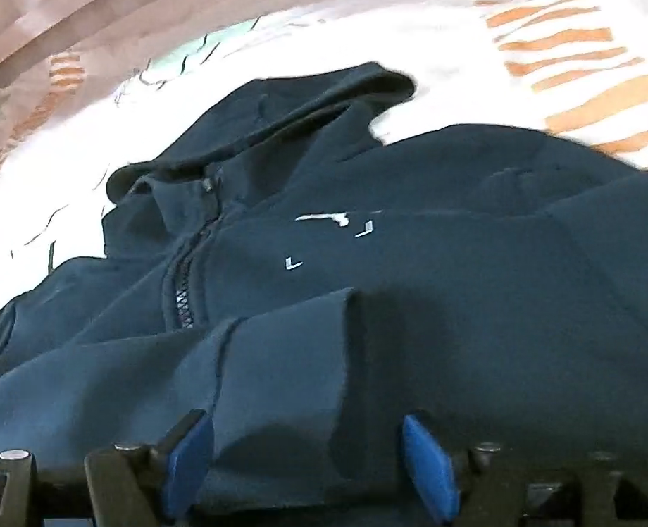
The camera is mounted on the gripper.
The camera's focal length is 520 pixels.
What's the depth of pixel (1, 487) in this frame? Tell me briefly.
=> About 7.2 cm from the camera.
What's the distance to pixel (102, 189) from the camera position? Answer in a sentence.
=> The depth is 49.6 cm.
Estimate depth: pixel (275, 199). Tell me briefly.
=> Around 29.1 cm.
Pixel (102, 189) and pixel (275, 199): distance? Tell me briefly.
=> Estimated: 28.7 cm.
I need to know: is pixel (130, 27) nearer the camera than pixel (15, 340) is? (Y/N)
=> N
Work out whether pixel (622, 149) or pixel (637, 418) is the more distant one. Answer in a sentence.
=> My answer is pixel (622, 149).
